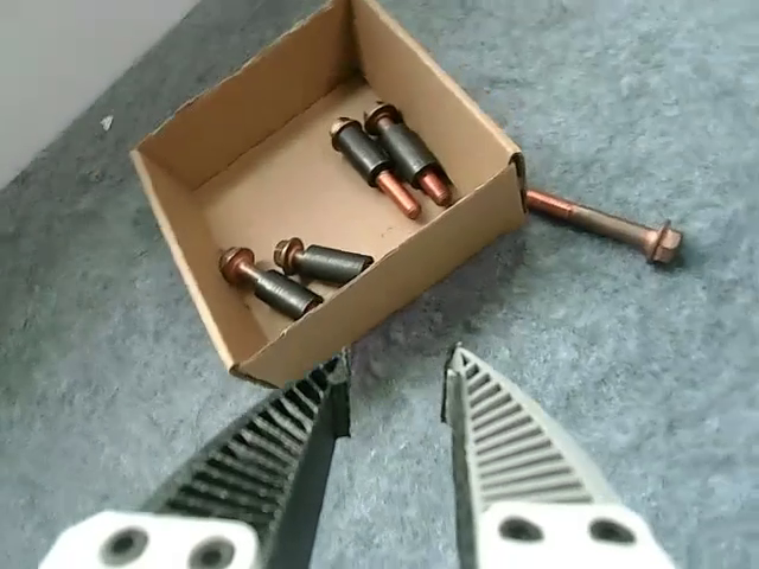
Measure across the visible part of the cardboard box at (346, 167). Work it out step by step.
True size ~ 15.5 cm
Edge pixels: (185, 280), (460, 89)
Size in pixels = sqrt((460 - 185)**2 + (280 - 89)**2) = 335 px
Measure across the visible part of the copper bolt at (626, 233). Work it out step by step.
True size ~ 5.7 cm
Edge pixels: (550, 216), (679, 245)
Size in pixels = sqrt((679 - 550)**2 + (245 - 216)**2) = 132 px
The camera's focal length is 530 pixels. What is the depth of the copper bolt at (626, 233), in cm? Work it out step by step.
Distance from the camera = focal length * true size / size in pixels = 530 * 5.7 / 132 = 22.9 cm
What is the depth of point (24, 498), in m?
0.306
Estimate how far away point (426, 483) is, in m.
0.237
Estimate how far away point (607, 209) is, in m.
0.255
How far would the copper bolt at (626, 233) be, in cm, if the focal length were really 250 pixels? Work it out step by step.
Distance from the camera = focal length * true size / size in pixels = 250 * 5.7 / 132 = 10.8 cm
